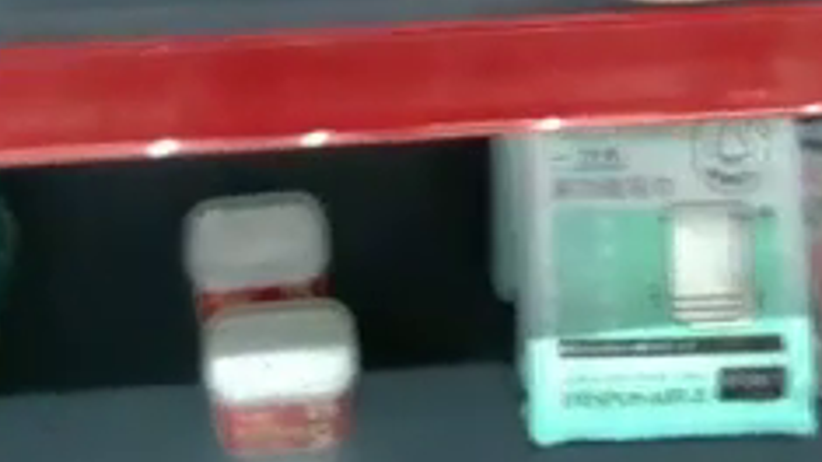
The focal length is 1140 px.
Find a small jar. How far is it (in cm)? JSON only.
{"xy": [278, 344], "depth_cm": 63.3}
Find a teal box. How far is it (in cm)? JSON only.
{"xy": [652, 253], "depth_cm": 68.2}
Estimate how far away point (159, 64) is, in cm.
35.5
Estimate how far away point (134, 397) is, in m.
0.69
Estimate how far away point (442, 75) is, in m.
0.37
